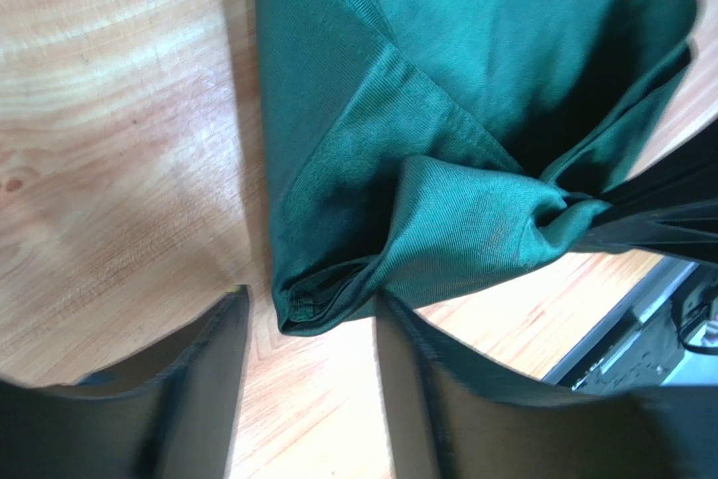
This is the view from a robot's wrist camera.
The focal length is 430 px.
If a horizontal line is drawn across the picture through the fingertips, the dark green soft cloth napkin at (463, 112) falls above it.
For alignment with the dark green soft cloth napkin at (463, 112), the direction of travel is right.
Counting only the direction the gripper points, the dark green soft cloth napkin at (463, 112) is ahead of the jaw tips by 75 mm.
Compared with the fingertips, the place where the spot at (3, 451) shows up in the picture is lower.
